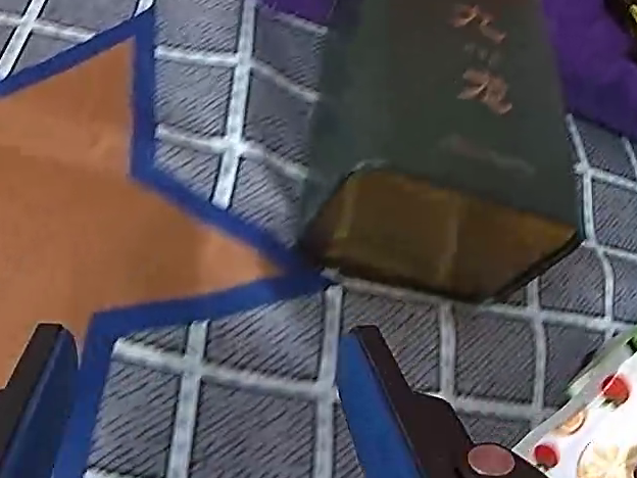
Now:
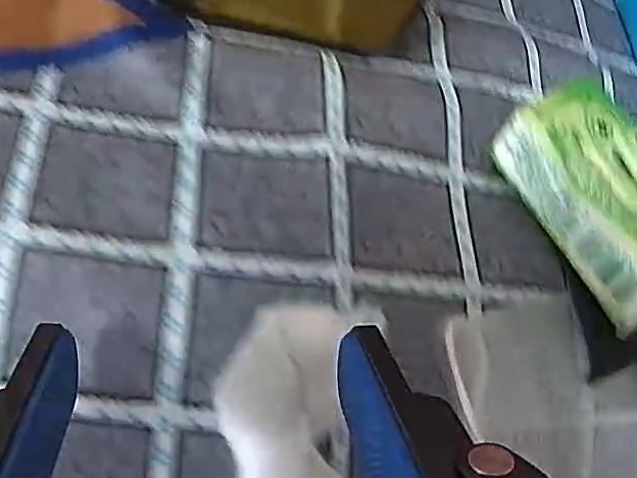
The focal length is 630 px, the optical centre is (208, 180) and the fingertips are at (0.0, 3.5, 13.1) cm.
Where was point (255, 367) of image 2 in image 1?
out of view
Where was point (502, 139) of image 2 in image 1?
[577, 377]
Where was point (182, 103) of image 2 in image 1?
[319, 362]
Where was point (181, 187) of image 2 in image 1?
[318, 445]
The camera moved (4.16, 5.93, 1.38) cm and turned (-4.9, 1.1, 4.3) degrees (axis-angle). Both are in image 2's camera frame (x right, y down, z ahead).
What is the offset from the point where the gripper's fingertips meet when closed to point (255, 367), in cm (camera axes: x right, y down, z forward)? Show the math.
In image 1: out of view, so can't triangulate
Depth by eye: about 13.7 cm
Right of the camera: about 1.1 cm
Down from the camera: about 4.2 cm
From the fingertips = (right, down, depth) - fingertips = (1.1, 4.2, 13.7) - (0.0, 3.5, 13.1) = (1.1, 0.7, 0.6) cm
Would closing now pinch that exact spot? yes
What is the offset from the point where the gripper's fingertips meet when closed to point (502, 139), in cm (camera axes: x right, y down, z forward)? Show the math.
In image 1: (577, 377)
Lens distortion: too large to triangulate
Depth by eye: about 18.3 cm
Right of the camera: about 9.3 cm
Down from the camera: about -1.3 cm
From the fingertips = (right, down, depth) - fingertips = (9.3, -1.3, 18.3) - (0.0, 3.5, 13.1) = (9.3, -4.8, 5.2) cm
Would closing now pinch that exact spot? no
